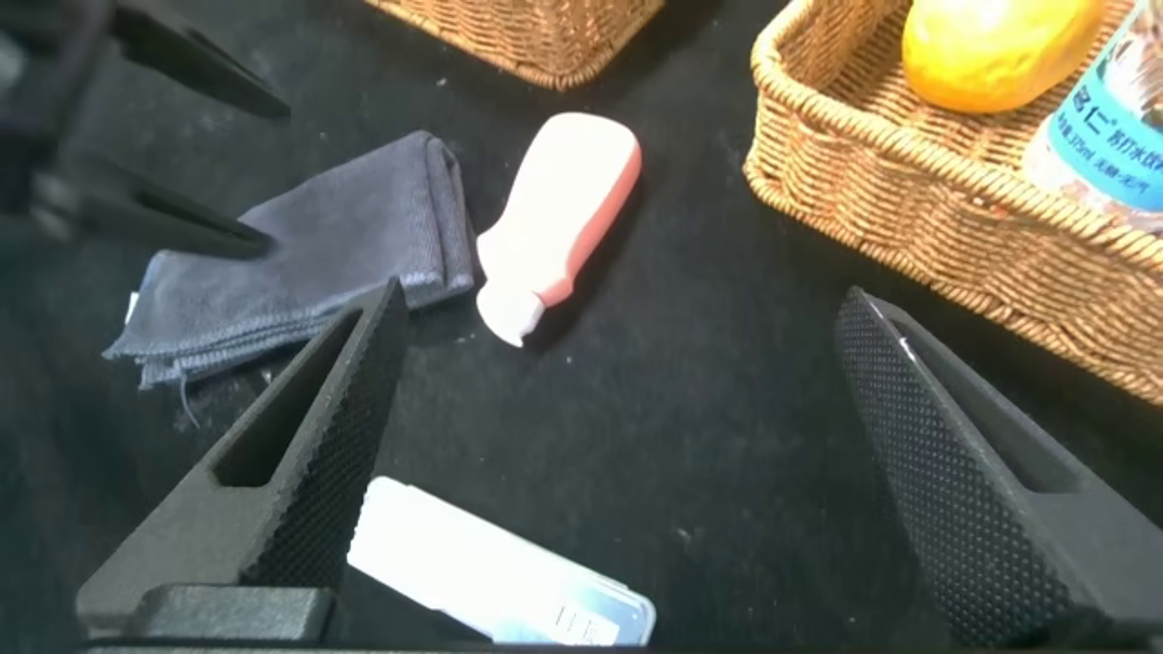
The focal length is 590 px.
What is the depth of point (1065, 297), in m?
0.20
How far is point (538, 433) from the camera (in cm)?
25.2
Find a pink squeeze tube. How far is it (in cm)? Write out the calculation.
Position in the image: (584, 157)
Edges: (487, 326), (608, 121)
Span in pixels = √((608 - 487)² + (326 - 121)²) = 238 px
Real span ≈ 11.4 cm
Distance = focal length · real span / span in pixels = 590 · 11.4 / 238 = 28.3 cm
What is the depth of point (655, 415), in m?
0.24
